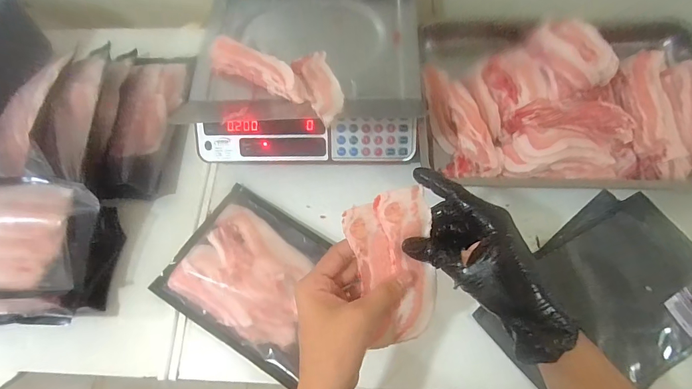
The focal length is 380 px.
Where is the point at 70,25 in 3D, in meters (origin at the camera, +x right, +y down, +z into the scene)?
(-0.664, -0.408, 0.907)

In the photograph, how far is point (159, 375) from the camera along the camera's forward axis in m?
0.52

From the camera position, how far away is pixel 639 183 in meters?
0.55

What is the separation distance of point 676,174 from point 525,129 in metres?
0.23

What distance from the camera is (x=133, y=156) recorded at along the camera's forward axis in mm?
607

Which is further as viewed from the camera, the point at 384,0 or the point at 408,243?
the point at 384,0

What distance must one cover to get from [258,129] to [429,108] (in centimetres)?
29.2

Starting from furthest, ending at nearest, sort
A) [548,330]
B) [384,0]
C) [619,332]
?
[384,0] > [619,332] > [548,330]

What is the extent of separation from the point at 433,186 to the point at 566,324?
162mm

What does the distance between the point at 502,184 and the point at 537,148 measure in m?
0.08

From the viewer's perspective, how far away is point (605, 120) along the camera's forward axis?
56.8cm

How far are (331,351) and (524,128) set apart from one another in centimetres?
44.3

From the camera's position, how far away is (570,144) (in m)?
0.55

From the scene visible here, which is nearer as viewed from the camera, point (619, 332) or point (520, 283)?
point (520, 283)

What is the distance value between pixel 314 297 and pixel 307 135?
0.32m

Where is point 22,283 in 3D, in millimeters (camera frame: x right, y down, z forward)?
(-433, 119, 504)

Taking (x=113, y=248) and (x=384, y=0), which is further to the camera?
(x=384, y=0)

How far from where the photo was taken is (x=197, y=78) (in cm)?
58.5

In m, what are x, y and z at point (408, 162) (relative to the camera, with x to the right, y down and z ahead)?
(0.098, -0.050, 0.587)

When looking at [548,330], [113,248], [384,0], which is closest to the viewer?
[548,330]

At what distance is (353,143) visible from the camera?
58.5cm

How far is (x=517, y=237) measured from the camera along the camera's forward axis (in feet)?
1.09

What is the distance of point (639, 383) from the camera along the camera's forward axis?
484mm
